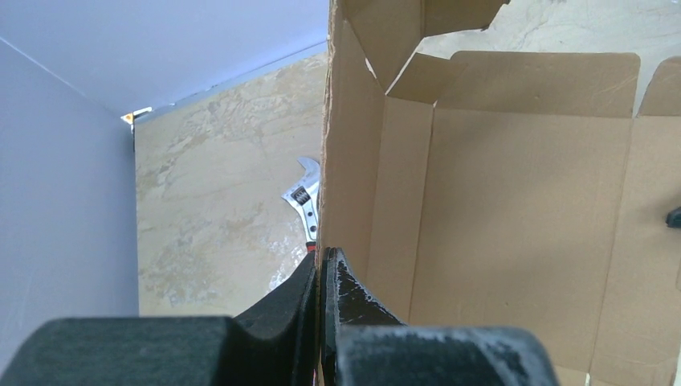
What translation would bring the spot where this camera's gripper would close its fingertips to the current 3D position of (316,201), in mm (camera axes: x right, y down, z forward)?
(-31, -17, 305)

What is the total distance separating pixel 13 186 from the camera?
40.3cm

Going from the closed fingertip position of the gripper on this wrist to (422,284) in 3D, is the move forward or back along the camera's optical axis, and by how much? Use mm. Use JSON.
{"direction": "forward", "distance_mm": 206}

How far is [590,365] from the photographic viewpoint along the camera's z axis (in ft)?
1.093

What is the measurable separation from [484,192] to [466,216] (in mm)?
31

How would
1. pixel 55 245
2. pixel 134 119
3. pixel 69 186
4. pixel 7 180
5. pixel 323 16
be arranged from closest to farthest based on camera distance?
pixel 7 180, pixel 55 245, pixel 69 186, pixel 323 16, pixel 134 119

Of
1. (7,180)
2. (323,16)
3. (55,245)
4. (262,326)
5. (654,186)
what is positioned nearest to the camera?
(262,326)

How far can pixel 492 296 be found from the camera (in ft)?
1.153

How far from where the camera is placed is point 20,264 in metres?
0.383

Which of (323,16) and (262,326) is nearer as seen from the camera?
(262,326)

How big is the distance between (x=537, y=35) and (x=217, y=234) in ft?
1.743

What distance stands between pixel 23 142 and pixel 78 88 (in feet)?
0.510

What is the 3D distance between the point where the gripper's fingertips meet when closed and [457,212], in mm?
242

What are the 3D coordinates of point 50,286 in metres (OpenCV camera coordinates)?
(-0.351, 0.108, 0.405)

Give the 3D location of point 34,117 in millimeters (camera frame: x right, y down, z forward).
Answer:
(-419, -106, 459)

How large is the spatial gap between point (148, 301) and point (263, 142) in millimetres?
278

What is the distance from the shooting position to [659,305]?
31.8cm

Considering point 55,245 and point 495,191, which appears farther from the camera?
point 55,245

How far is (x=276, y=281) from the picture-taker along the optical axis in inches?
17.56

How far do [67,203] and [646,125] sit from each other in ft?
2.213

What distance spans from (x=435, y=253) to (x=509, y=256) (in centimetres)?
7.5

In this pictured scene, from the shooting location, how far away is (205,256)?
482 mm

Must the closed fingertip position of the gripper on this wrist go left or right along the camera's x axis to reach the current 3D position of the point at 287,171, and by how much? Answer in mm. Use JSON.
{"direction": "left", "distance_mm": 75}

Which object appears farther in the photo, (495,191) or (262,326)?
(495,191)

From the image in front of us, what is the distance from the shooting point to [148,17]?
0.478 metres

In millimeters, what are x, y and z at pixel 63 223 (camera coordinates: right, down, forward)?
(-371, 36, 447)

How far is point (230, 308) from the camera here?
448 millimetres
